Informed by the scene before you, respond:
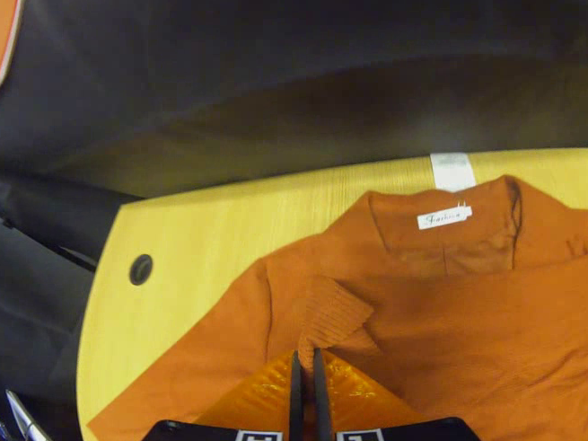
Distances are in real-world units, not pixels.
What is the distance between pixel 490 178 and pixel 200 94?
321 mm

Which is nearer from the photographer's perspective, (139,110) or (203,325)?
(139,110)

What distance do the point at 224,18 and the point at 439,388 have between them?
345mm

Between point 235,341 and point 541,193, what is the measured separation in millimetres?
377

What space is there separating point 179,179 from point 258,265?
185 millimetres

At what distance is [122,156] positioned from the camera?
11.87 inches

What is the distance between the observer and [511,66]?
0.15 m

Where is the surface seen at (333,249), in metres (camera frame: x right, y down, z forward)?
(0.040, 0.033, 0.289)

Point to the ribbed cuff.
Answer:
(335, 313)

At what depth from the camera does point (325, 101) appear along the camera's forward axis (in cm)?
22.2

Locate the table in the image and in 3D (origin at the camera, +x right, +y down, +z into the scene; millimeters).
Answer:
(198, 237), at (-132, 26, 385)

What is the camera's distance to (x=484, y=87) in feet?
0.59

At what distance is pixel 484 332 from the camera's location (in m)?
0.19

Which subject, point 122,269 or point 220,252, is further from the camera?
point 122,269

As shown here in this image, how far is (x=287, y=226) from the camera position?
34.3 centimetres

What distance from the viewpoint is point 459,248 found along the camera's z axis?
0.832 ft

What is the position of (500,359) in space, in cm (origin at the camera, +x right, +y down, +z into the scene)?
(17.1, 13.2, 17.0)

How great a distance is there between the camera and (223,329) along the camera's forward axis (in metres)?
0.29
